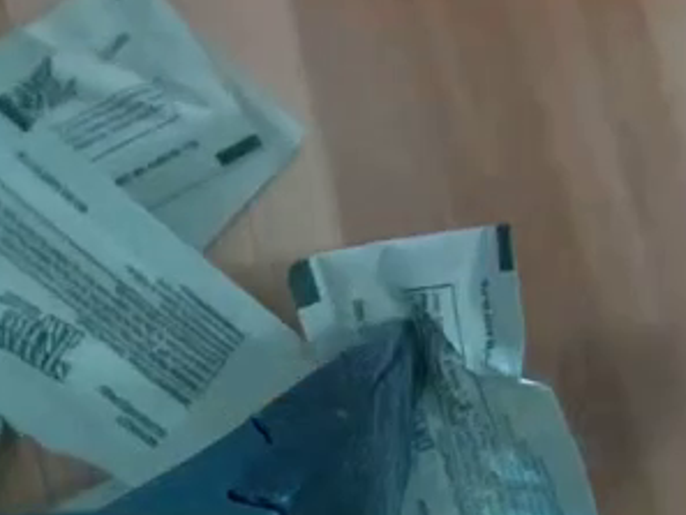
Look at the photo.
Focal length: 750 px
Input: What is the depth value of the spot at (368, 130), in inches? Digits only.
Output: 4.6
Input: Is distance camera to the spot at (631, 185) smaller than 7 in? Write 1 for yes and 0 for no.
Output: 1
Input: How far is the spot at (467, 509) from where the picture was taken, in inches? Digits only.
Output: 4.3
Input: Please verify whether the lens is less than 10 in from the spot at (527, 483). Write 1 for yes and 0 for no.
Output: 1
Input: what depth is the spot at (474, 296) at
(in inches) Digits only.
Output: 4.2
